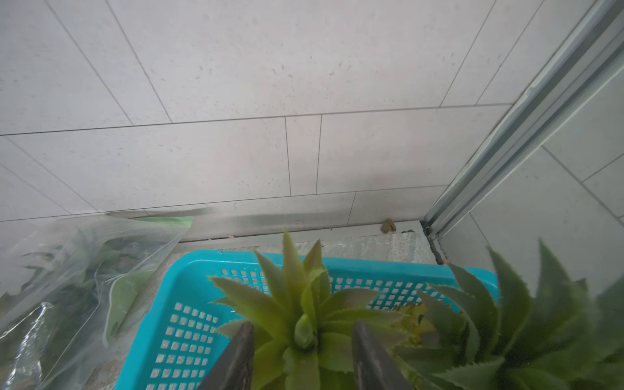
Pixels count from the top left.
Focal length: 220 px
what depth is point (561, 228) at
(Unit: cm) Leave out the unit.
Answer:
21.9
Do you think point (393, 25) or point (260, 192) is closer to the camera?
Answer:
point (393, 25)
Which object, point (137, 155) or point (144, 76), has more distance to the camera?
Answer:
point (137, 155)
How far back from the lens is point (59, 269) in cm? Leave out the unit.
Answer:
24.5
